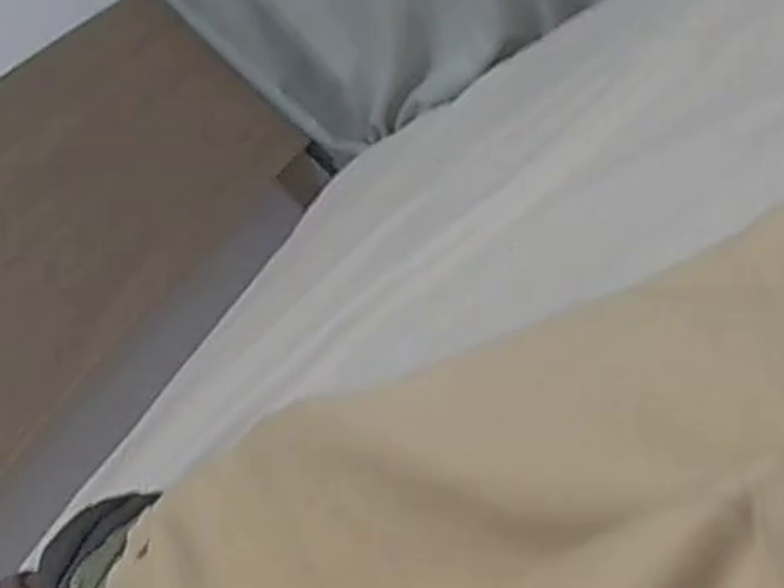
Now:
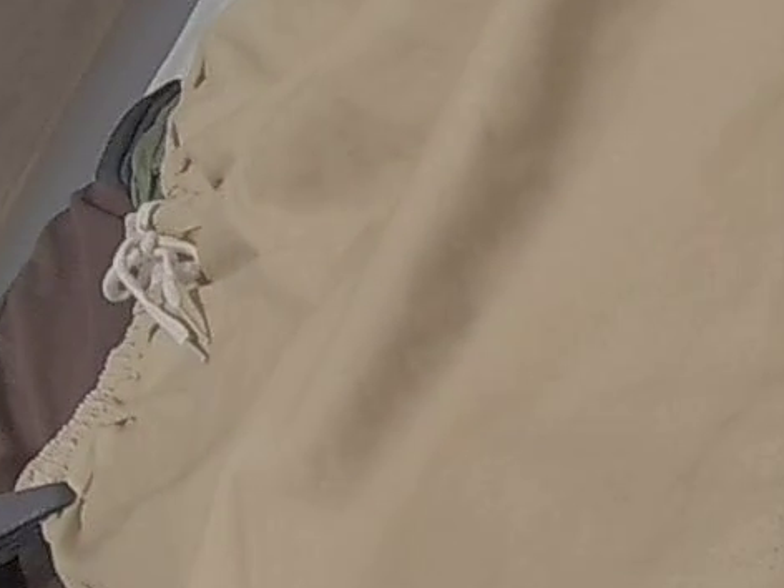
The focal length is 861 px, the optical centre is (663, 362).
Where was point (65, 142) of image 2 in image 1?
[29, 474]
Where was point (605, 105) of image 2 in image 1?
out of view
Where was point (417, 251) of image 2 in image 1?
out of view
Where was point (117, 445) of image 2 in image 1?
out of view
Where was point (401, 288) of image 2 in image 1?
out of view
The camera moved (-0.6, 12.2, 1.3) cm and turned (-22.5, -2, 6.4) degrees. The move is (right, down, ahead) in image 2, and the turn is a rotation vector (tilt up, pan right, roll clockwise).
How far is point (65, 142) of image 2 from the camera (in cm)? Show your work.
Match in image 1: (29, 474)
Lens distortion: too large to triangulate
Estimated depth ~ 92.7 cm
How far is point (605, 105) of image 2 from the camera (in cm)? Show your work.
Match in image 1: out of view, so can't triangulate
Estimated depth ~ 17.9 cm
